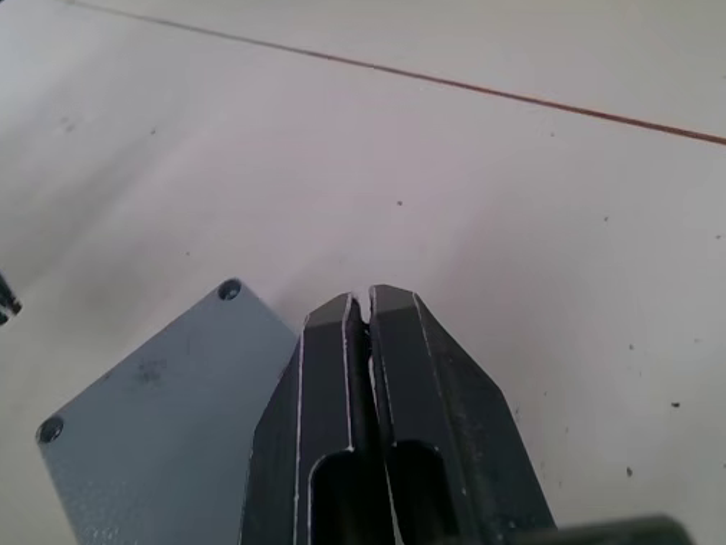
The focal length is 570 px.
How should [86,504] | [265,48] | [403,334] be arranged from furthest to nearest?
[265,48], [86,504], [403,334]

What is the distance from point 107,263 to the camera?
0.236m

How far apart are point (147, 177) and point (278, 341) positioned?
183 millimetres

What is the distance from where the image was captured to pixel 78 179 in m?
0.283

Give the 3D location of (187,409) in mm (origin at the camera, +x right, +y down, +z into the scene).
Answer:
(-38, 30, 121)

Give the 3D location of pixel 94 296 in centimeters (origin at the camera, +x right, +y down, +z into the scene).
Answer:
(-11.0, 1.0, 22.3)

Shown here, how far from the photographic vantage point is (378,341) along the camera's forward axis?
7.8 cm

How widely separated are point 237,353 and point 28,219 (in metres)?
0.195

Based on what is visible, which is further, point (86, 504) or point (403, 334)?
point (86, 504)

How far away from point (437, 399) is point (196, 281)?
0.172 metres

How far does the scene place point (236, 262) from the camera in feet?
0.743

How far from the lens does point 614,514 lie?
149 mm

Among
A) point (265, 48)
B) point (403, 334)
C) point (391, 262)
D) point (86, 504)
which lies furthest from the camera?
point (265, 48)

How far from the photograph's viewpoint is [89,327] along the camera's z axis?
21.3 cm

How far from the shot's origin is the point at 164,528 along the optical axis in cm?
10.5

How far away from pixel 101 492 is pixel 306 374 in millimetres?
64

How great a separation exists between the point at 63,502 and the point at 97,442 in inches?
0.53

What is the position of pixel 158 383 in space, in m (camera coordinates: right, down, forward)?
(-0.047, 0.025, 0.126)

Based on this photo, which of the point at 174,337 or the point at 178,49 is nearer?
the point at 174,337

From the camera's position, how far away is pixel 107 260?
23.7 centimetres

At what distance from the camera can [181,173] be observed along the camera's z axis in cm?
27.6

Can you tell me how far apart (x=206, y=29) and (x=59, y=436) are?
1.131ft
